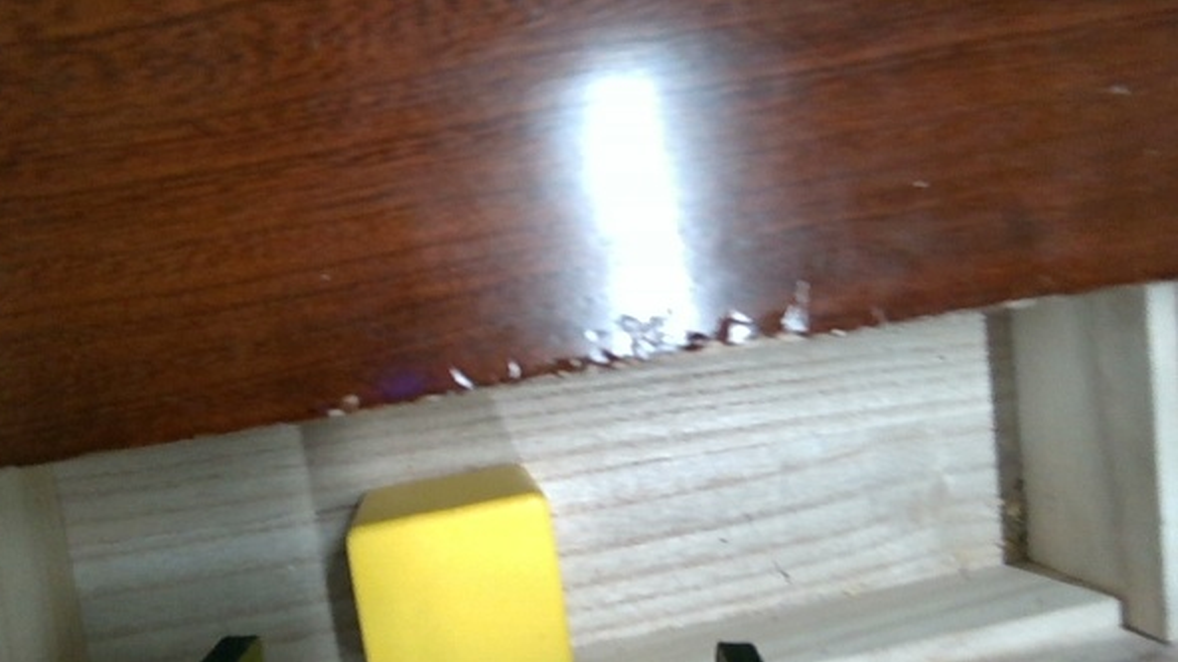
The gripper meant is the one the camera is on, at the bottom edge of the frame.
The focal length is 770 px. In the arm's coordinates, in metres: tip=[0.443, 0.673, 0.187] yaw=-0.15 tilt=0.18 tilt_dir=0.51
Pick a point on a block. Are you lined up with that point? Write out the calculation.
Block: at (451, 555)
Spot straight below the gripper: (488, 627)
Error right in the picture: about -0.008 m
Error up in the picture: about 0.018 m
Picture right, in the arm's axes = (cos(yaw), sin(yaw)) = (cos(-0.15), sin(-0.15)) = (0.989, -0.149)
Picture up, in the arm's axes = (-sin(yaw), cos(yaw)) = (0.149, 0.989)
Move = error right * picture right + error up * picture up = -0.008 * (0.989, -0.149) + 0.018 * (0.149, 0.989) = (-0.005, 0.019) m
Goal = tip + move = (0.443, 0.673) + (-0.005, 0.019) = (0.438, 0.692) m
Length of the move = sqrt((-0.005)^2 + 0.019^2) = 0.01965 m
Lined up (within 0.02 m)? 0.01965 < 0.02, so yes
